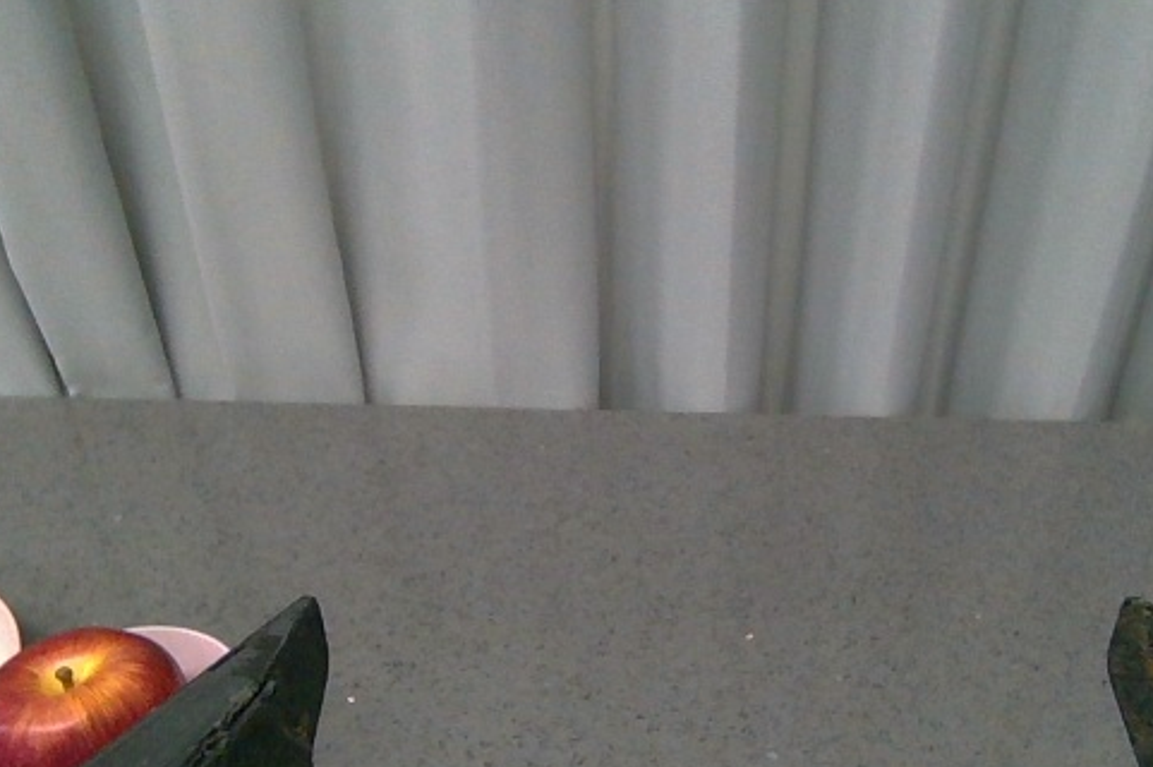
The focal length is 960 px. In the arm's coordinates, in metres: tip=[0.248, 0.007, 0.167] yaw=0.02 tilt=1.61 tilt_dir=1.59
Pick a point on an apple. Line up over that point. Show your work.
Apple: pixel (61, 715)
Going straight down, the gripper lands: below the picture
Gap right in the picture ≈ -0.220 m
Gap up in the picture ≈ 0.177 m
Picture right, in the arm's axes = (cos(yaw), sin(yaw)) = (cos(0.02), sin(0.02)) = (1.000, 0.020)
Picture up, in the arm's axes = (-sin(yaw), cos(yaw)) = (-0.020, 1.000)
Move = gap right · picture right + gap up · picture up = -0.220 · (1.000, 0.020) + 0.177 · (-0.020, 1.000) = (-0.224, 0.173) m
New position = tip + move = (0.248, 0.007) + (-0.224, 0.173) = (0.024, 0.180) m
Distance to move = √((-0.224)² + 0.173²) = 0.283 m
Lined up before the move (within 0.02 m)? 0.283 ≥ 0.02, so no
